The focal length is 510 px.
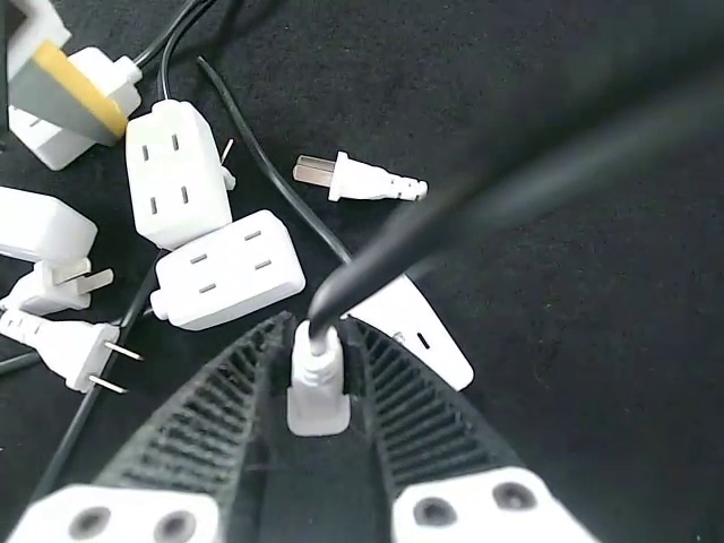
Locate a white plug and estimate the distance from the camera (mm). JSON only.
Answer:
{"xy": [313, 401], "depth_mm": 123}

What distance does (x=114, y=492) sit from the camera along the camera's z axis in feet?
0.249

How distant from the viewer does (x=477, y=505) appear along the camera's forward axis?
0.074 meters

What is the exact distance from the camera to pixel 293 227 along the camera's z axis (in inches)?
8.26

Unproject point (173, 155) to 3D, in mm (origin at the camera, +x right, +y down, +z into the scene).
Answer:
(-66, -39, 186)

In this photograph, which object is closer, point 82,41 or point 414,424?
point 414,424

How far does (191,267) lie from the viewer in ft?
0.589

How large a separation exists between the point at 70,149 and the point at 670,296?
0.246 metres

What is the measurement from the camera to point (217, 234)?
181 mm

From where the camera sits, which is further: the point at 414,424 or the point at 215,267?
the point at 215,267

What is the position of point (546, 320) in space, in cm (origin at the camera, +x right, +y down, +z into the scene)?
(7.1, 2.1, 19.1)

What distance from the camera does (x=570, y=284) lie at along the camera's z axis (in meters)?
0.194

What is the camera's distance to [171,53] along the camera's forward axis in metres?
0.240

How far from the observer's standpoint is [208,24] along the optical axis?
247 mm

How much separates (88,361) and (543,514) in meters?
0.159

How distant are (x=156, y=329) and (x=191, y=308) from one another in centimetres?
3.4

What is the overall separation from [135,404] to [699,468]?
0.199m

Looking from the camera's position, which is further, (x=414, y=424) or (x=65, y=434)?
(x=65, y=434)
